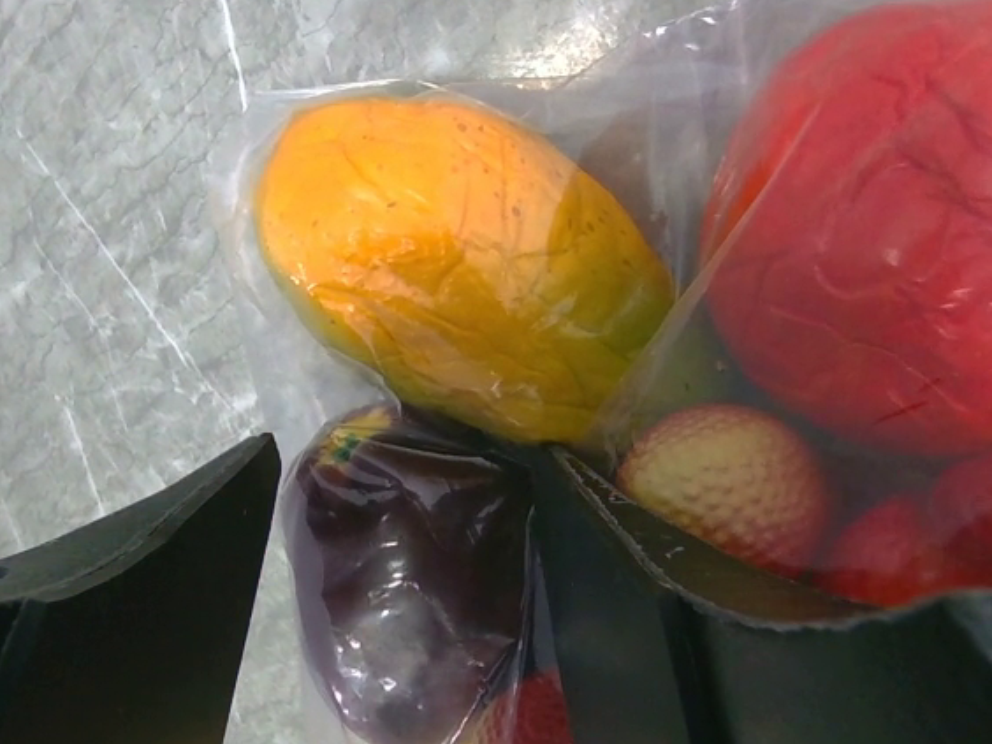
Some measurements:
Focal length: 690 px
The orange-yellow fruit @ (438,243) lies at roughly 0.124 meters from the camera.
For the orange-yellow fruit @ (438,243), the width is 0.054 meters.
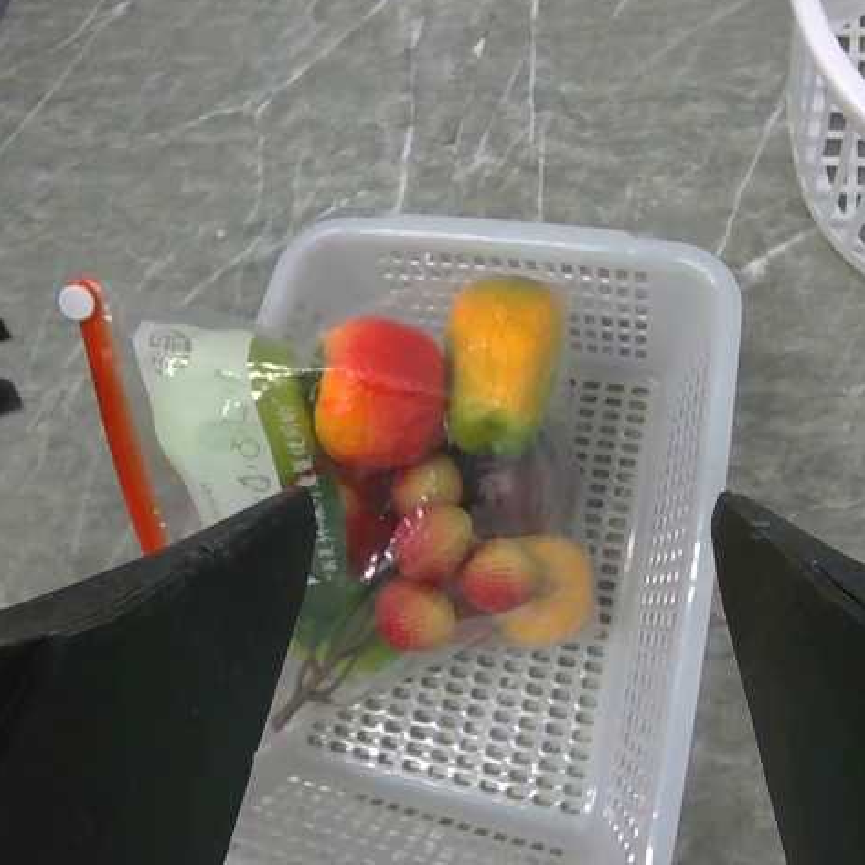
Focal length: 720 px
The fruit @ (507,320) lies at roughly 0.354 meters from the camera.
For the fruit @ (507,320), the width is 0.054 meters.
